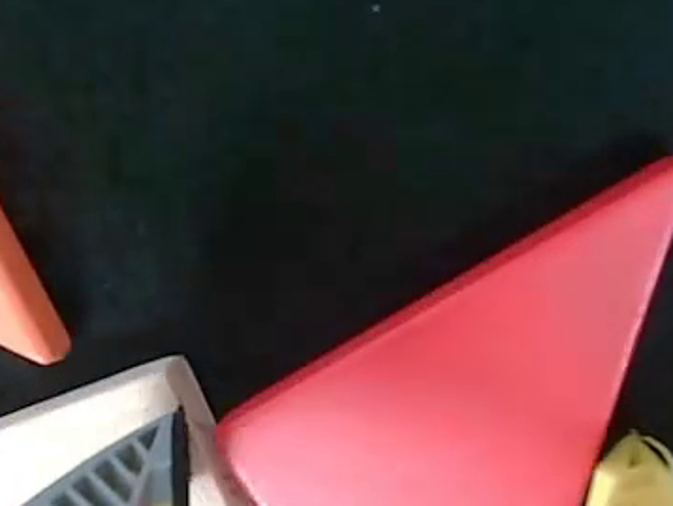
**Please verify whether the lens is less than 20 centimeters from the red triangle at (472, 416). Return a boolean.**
True

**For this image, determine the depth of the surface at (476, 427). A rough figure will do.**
Approximately 11 centimeters.

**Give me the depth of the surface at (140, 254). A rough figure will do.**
Approximately 12 centimeters.

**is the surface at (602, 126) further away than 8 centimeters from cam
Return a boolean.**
True

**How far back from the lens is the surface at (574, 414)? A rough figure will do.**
Approximately 11 centimeters.

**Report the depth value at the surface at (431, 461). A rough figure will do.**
Approximately 11 centimeters.

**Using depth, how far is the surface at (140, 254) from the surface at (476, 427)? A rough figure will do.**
Approximately 5 centimeters.

